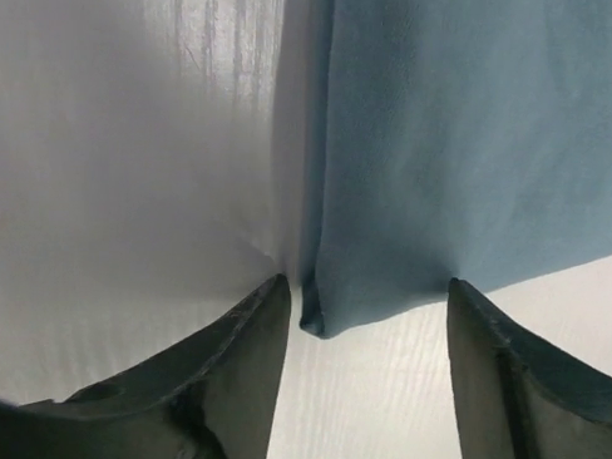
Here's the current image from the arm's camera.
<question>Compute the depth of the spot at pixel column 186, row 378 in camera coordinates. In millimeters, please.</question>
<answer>83 mm</answer>
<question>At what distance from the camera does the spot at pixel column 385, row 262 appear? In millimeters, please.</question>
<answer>160 mm</answer>
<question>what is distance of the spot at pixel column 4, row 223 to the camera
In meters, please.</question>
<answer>0.114 m</answer>
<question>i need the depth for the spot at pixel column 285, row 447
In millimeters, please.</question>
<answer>187 mm</answer>
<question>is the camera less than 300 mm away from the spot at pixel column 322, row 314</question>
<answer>yes</answer>
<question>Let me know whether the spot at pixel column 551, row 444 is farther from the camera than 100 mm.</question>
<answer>no</answer>
